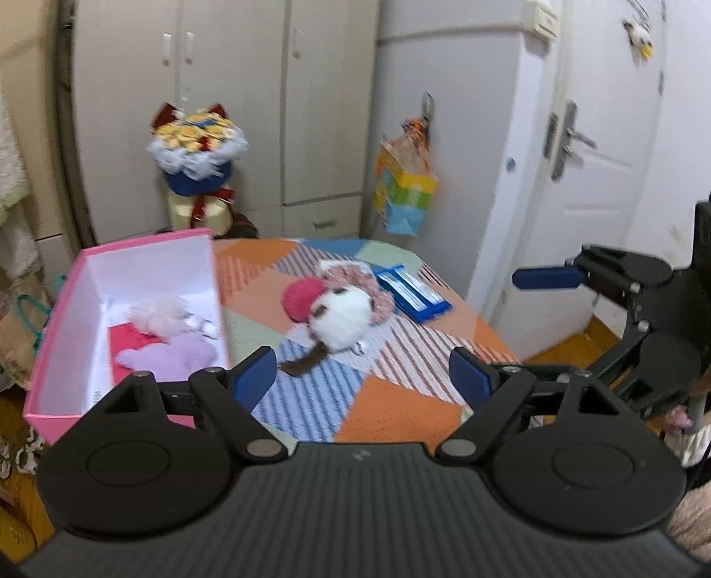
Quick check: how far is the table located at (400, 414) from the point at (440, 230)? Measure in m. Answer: 0.719 meters or so.
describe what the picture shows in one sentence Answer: A robot gripper faces a table with a patchwork-patterned cover, holding a pink-edged box and a cluster of soft toys, in a room with pale cabinets and a white door.
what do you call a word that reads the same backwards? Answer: a palindrome
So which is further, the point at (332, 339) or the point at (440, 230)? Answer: the point at (440, 230)
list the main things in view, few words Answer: gripper, pink-edged box, soft toys, blue packet, bouquet, gift bag, cabinets, door
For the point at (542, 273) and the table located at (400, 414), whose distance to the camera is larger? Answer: It would be the table located at (400, 414).
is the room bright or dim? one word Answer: Bright
